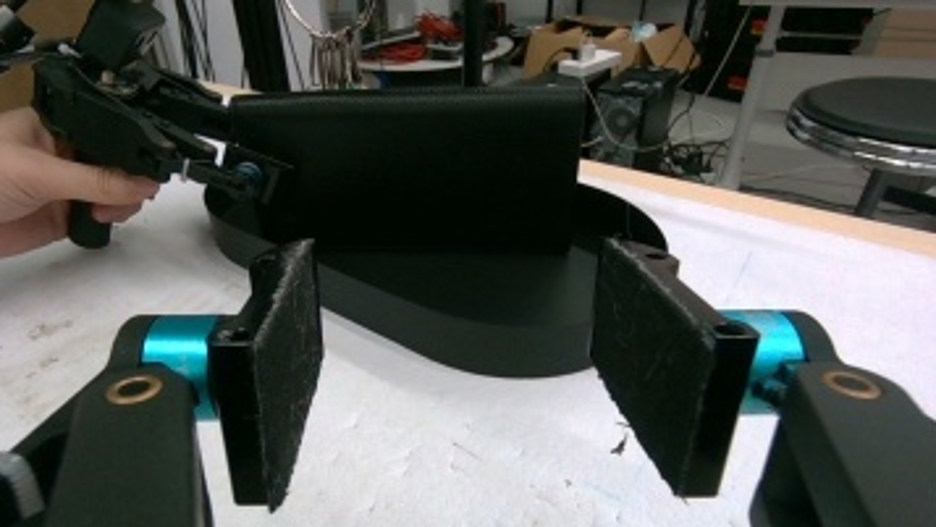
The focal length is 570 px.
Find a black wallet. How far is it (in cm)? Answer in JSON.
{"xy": [433, 169], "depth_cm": 31.5}
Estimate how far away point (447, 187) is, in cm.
32.0
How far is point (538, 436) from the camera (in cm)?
22.9
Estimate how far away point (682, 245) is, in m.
0.34
